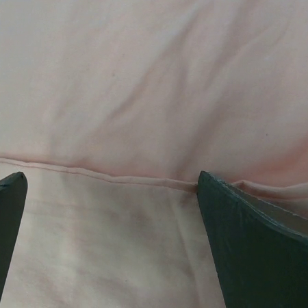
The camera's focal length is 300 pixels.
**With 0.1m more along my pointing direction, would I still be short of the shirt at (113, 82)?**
no

